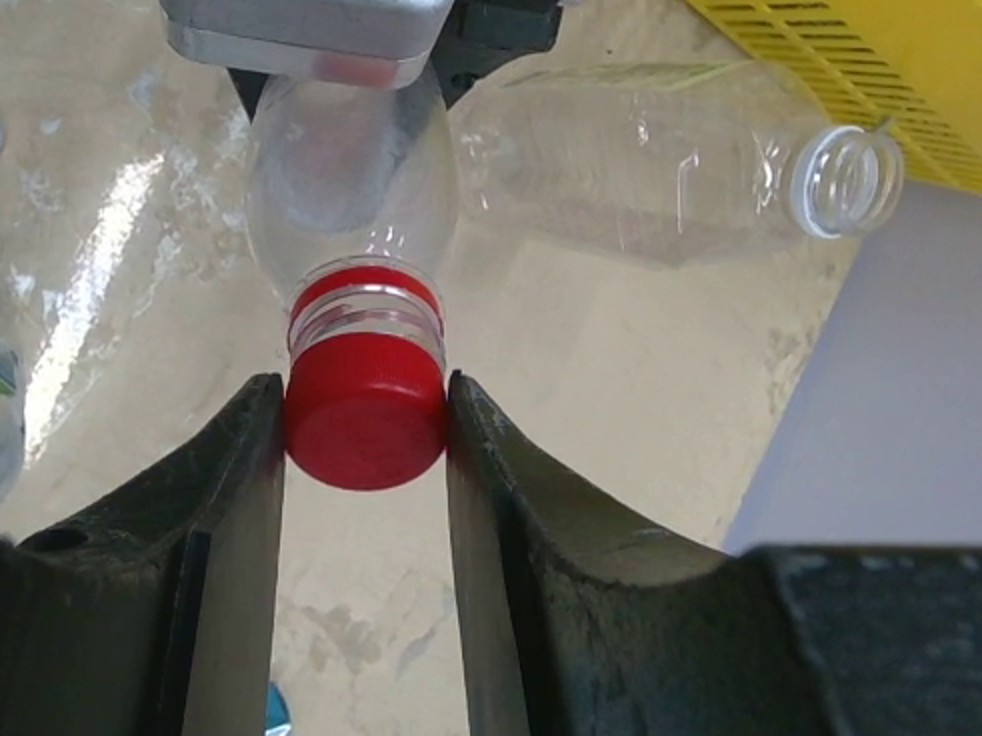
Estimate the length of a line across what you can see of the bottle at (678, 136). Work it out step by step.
Physical size: about 8.6 cm
Edges: (677, 64), (681, 265)
Apparent size = sqrt((681 - 677)^2 + (265 - 64)^2) = 201 px
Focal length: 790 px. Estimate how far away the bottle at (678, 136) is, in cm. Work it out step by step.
Depth = focal length * physical size / apparent size = 790 * 8.6 / 201 = 33.8 cm
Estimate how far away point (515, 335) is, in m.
0.512
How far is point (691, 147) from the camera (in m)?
0.306
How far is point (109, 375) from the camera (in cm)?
40.9
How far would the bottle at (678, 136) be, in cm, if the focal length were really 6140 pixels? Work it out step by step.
Depth = focal length * physical size / apparent size = 6140 * 8.6 / 201 = 262.7 cm
